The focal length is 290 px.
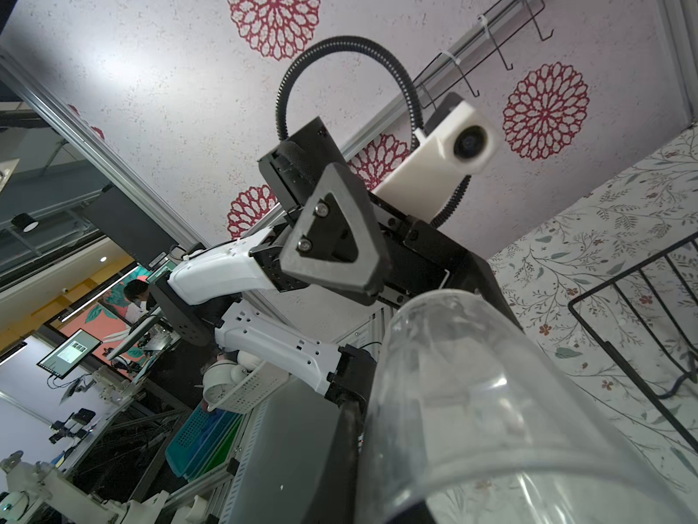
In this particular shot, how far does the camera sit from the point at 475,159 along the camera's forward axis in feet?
0.606

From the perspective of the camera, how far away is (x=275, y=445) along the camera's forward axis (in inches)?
27.81

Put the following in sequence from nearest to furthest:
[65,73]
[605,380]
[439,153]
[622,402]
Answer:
[439,153] → [622,402] → [605,380] → [65,73]

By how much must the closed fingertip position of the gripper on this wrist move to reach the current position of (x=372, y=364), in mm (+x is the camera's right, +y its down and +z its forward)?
(34, 106, 380)

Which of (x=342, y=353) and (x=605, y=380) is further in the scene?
(x=342, y=353)

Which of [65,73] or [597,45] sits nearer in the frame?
[597,45]

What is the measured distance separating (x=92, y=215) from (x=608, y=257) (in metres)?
1.106

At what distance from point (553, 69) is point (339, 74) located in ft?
1.371

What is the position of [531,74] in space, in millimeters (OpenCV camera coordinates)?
(360, -345, 543)

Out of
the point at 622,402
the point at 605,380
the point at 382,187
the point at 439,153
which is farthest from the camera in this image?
the point at 605,380

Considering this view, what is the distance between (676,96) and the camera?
53.6 cm

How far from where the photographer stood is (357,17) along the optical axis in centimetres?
52.9

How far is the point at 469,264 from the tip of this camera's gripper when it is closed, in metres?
0.148

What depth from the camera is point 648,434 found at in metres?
0.280

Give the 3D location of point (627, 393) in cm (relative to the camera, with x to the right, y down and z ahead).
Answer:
(31.6, 13.9, 31.3)

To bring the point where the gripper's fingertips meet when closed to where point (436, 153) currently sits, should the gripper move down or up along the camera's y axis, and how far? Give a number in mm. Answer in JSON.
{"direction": "up", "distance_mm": 116}

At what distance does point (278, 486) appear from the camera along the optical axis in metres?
0.605

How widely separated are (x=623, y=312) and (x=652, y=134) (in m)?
0.461

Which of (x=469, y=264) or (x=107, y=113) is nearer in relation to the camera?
(x=469, y=264)

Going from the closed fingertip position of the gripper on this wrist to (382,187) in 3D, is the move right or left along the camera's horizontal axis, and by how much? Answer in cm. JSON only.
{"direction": "right", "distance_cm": 2.0}

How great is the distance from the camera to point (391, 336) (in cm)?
10.4

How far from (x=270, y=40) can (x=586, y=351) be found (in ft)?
2.331

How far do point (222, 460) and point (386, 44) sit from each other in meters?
1.395

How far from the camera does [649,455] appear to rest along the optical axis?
27.1cm

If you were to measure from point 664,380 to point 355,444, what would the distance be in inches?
16.38

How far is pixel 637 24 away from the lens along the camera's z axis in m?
0.495

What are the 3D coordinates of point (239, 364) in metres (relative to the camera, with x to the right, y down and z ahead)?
(-0.308, 0.273, 0.863)
